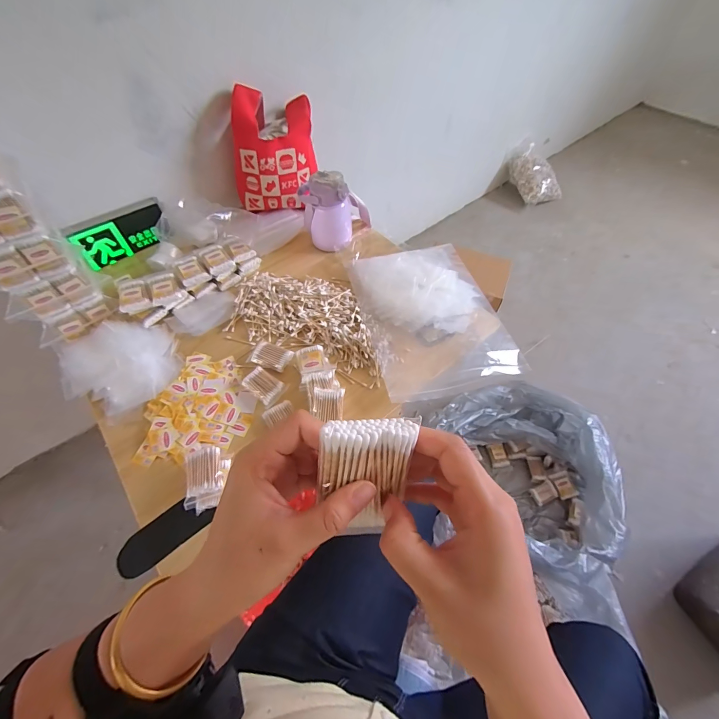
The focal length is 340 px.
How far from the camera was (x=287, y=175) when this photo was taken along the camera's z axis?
0.865m

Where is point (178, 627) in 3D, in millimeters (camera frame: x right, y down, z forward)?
(-107, 158, 201)

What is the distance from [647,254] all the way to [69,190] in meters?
2.281

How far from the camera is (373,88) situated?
44.78 inches

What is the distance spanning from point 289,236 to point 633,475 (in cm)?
126.1

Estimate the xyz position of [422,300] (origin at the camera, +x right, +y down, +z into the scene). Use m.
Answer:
(0.133, -0.124, 0.719)

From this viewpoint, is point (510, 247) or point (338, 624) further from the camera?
point (510, 247)

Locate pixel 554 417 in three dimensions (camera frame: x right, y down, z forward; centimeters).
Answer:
(65.2, 19.5, 113.9)

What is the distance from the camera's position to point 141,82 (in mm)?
700

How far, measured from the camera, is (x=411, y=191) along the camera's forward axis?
151.8cm

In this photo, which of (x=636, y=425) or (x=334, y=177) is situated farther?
(x=636, y=425)

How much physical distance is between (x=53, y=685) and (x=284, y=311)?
603 millimetres

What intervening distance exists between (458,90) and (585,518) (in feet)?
5.147

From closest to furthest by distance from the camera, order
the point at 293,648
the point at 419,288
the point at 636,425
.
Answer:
the point at 293,648 < the point at 419,288 < the point at 636,425

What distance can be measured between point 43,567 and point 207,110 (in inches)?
51.72

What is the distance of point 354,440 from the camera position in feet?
0.627

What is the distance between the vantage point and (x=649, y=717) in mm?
453

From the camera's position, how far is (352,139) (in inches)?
47.15

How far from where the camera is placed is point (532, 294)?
1.512 metres

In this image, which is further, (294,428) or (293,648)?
(293,648)

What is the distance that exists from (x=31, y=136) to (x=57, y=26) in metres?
0.207

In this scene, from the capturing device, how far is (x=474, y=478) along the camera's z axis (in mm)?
187

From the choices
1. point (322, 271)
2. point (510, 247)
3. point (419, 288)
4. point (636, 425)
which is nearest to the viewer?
point (419, 288)
